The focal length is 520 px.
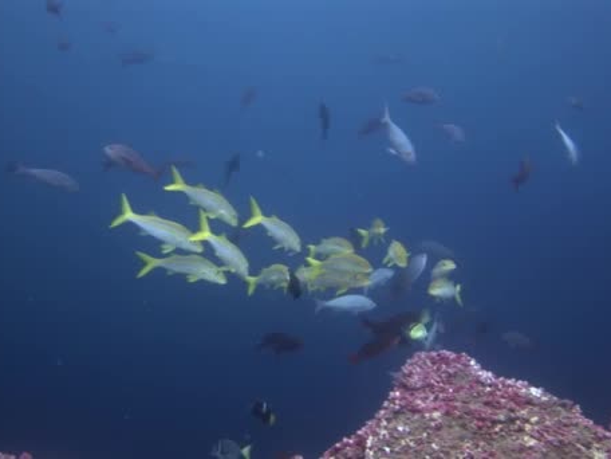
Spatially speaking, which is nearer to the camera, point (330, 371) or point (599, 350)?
point (330, 371)

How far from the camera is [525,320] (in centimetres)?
2608

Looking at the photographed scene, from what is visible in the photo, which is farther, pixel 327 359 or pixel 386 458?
pixel 327 359

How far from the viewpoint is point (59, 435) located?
16.4 metres

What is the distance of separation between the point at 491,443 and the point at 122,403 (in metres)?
17.2

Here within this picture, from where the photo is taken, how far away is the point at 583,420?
3.70 metres

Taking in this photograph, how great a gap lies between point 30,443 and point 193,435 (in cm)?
481

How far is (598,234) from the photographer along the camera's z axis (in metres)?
37.4

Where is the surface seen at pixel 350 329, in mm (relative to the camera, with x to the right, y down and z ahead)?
(1752, 3875, 20025)

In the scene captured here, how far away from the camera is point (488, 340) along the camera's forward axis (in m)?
19.8

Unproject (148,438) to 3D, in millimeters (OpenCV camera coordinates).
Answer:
(-5009, 6647, 16710)

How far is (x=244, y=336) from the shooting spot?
2026 centimetres

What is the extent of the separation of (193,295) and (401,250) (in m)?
14.7

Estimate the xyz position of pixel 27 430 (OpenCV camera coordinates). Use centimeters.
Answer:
(-865, 624, 1648)

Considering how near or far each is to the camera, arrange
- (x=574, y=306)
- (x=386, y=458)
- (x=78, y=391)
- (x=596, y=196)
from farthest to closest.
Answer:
(x=596, y=196) > (x=574, y=306) > (x=78, y=391) > (x=386, y=458)

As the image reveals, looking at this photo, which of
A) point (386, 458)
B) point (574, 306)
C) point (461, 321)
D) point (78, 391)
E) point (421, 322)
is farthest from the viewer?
point (574, 306)

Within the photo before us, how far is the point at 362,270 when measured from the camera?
728 cm

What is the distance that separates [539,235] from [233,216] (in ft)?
112

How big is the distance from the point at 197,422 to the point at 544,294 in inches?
821

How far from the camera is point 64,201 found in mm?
32021

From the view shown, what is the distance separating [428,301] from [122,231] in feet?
50.2

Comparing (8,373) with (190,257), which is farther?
(8,373)

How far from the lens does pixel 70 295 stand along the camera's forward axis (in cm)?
2408
